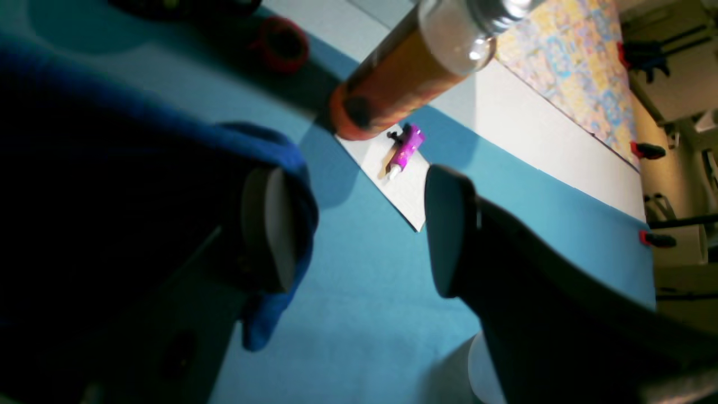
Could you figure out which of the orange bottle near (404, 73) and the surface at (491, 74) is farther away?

The surface at (491, 74).

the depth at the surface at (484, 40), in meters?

0.195m.

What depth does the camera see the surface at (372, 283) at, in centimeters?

29.4cm.

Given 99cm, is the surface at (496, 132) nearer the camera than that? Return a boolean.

True

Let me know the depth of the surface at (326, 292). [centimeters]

26.8cm.

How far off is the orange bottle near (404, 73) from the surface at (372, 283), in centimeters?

18.6cm.

